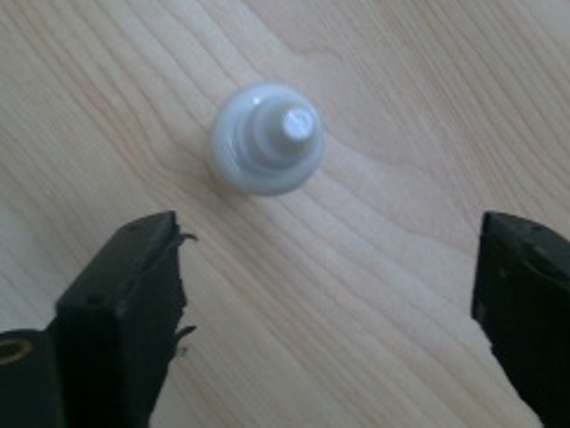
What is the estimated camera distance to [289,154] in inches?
4.94

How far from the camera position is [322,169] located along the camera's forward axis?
19.0 centimetres

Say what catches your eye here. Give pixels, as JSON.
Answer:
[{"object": "nozzle", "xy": [268, 140]}]

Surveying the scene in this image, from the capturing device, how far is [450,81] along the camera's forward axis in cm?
19.6

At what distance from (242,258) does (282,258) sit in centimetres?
1.5

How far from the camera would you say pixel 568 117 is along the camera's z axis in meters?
0.206

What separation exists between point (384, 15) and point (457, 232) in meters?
0.087

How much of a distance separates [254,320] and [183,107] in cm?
8.0

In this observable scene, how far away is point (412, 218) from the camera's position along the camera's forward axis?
19.7 cm

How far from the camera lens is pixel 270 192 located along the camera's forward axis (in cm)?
14.0

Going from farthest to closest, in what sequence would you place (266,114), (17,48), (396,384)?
(396,384) → (17,48) → (266,114)

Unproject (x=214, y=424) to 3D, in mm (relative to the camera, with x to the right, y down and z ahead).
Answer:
(-26, 78, 189)

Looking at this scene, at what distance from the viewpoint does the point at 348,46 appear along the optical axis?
0.617 ft

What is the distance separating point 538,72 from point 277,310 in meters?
0.138

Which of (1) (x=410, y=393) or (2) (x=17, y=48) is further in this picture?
(1) (x=410, y=393)

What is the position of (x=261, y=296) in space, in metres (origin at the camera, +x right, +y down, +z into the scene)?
(-0.009, 0.030, 0.189)

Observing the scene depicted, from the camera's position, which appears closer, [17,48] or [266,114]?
[266,114]

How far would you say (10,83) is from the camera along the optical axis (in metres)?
0.169
